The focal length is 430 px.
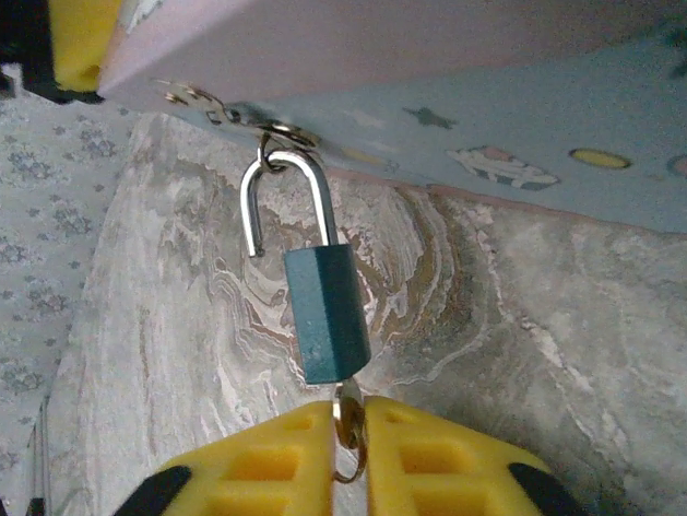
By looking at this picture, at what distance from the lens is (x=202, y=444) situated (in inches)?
7.27

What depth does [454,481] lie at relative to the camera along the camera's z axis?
0.06 meters

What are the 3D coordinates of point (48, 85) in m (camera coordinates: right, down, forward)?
(-0.121, -0.070, 0.173)

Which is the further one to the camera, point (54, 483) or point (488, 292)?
point (54, 483)

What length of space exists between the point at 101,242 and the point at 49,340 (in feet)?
0.62

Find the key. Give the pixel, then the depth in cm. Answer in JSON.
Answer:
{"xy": [346, 427], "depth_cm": 8.4}

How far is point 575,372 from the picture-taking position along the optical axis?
7.7cm

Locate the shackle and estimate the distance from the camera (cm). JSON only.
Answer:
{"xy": [291, 182], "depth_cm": 18.1}

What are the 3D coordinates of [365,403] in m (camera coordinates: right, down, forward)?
(0.005, 0.030, 0.088)

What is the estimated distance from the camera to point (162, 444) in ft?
0.72

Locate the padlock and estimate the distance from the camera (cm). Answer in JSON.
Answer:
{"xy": [328, 313], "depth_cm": 8.3}

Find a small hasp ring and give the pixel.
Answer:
(262, 152)

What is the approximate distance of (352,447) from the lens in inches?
3.44

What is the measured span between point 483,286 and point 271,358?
9.1 cm

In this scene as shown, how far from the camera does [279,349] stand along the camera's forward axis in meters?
0.16

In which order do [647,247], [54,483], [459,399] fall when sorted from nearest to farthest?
[647,247] → [459,399] → [54,483]

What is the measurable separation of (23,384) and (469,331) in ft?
2.33

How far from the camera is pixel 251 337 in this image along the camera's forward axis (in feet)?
0.57

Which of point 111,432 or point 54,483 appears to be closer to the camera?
point 111,432

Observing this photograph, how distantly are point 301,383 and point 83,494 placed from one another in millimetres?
286

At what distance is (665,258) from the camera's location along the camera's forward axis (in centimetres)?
7.0
